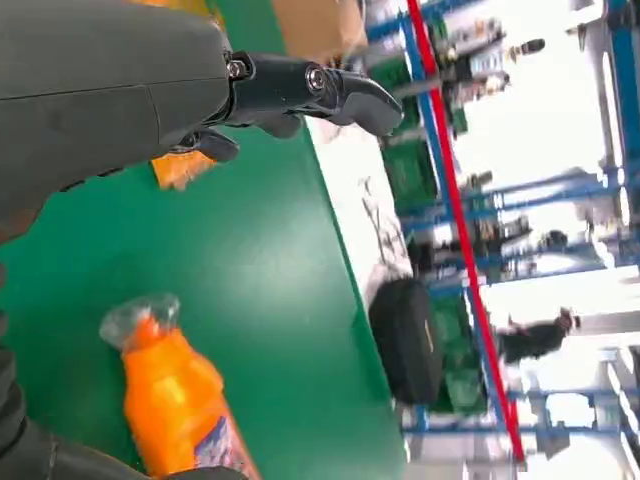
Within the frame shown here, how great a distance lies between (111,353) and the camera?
33.9 centimetres

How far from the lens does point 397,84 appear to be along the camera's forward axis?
2.410 m

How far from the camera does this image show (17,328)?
0.905ft

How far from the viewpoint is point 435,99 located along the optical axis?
2.294m

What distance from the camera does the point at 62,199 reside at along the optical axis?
0.330 m

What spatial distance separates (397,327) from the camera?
94.0 centimetres
